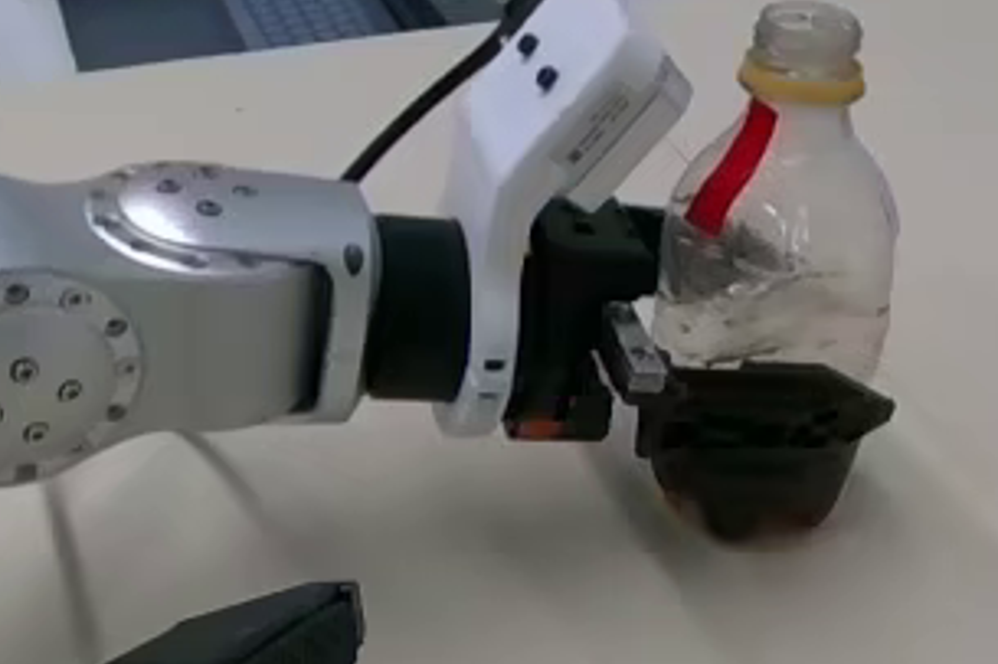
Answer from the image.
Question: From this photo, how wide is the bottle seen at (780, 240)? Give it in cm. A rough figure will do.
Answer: 6 centimetres

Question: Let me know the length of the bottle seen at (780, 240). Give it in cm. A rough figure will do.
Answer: 9 centimetres

